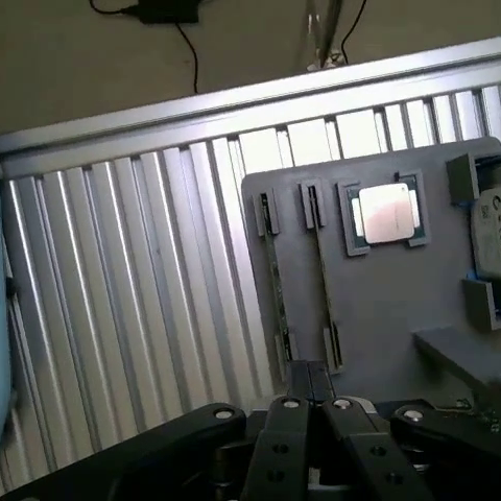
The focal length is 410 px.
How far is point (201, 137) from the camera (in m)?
0.329
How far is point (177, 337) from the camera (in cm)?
33.6
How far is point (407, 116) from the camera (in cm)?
32.8
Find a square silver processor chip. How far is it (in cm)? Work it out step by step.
Pixel: (385, 208)
Endpoints: (379, 186), (388, 241)
Size in pixels = sqrt((388 - 379)^2 + (241 - 186)^2) = 56 px
True size ≈ 4.2 cm
Depth = focal length * true size / size in pixels = 410 * 4.2 / 56 = 30.8 cm
